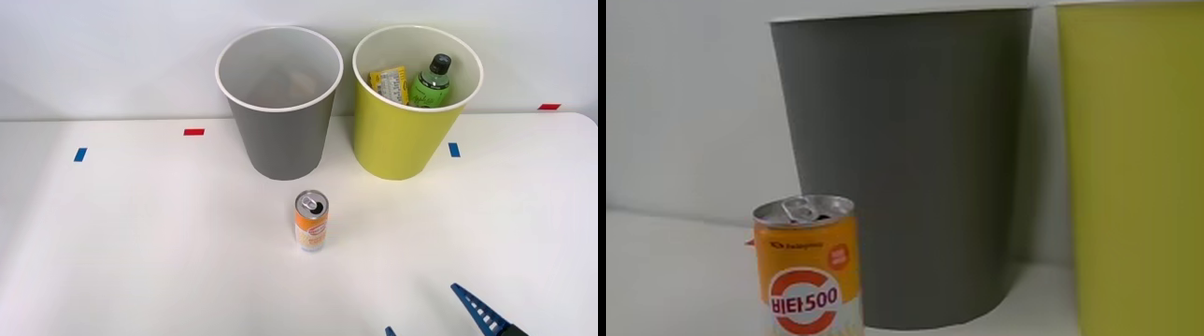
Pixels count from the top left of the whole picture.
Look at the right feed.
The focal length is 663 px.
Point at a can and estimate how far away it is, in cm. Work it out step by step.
Location: (813, 328)
Opposite edges: (771, 332), (863, 322)
Size in pixels = √((863 - 771)² + (332 - 322)²) = 93 px
Real size ≈ 4.7 cm
Distance = focal length × real size / size in pixels = 663 × 4.7 / 93 = 33.5 cm
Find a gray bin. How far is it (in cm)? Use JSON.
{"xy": [908, 166], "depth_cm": 45.2}
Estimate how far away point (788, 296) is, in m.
0.323
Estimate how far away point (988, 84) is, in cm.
44.5
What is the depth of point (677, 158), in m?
0.814
